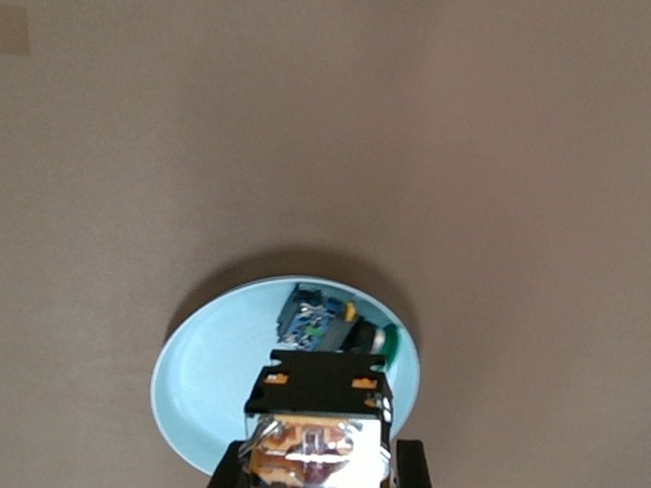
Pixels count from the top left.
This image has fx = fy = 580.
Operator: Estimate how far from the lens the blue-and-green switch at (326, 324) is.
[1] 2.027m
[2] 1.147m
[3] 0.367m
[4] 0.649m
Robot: 3
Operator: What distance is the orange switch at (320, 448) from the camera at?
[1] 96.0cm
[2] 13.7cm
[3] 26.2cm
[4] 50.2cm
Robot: 2
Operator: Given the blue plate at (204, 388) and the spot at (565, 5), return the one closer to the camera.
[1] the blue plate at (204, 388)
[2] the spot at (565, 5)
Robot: 2
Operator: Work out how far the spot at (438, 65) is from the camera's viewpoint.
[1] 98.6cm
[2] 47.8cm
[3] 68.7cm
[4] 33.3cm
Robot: 4
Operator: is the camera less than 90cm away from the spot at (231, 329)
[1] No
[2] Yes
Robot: 2
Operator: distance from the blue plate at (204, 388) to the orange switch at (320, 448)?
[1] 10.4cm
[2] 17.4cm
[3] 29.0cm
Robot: 3
